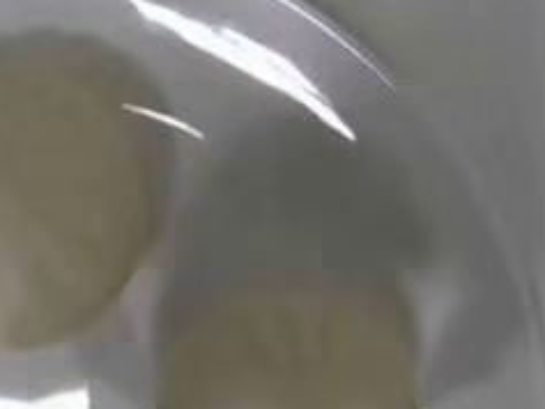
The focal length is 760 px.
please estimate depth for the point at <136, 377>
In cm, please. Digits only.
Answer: 23.6
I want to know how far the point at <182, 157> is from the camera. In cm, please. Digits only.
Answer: 23.4
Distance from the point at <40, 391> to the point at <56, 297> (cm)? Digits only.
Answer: 3.8
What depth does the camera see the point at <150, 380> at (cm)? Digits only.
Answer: 23.7
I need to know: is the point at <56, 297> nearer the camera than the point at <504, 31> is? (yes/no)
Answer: yes
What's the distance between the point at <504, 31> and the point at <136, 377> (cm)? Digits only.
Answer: 16.9
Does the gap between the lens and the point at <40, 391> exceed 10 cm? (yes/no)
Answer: yes
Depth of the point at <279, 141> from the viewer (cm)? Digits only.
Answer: 23.3
